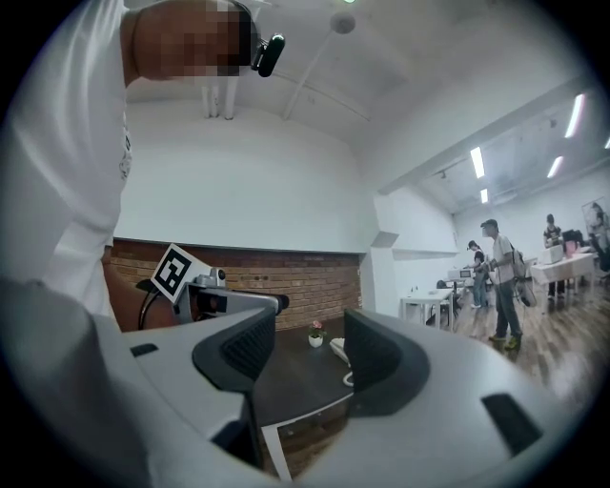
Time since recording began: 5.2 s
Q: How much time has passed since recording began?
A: 5.2 s
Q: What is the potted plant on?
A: A dark tabletop
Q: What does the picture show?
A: A fisheye view past gripper jaws shows a dark table with a small potted plant, a person in white close by, and other people in a bright room behind.
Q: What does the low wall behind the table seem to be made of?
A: It seems to be made of brick.
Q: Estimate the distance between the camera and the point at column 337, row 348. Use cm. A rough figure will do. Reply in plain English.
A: The camera is separated from the point at column 337, row 348 by 66cm.
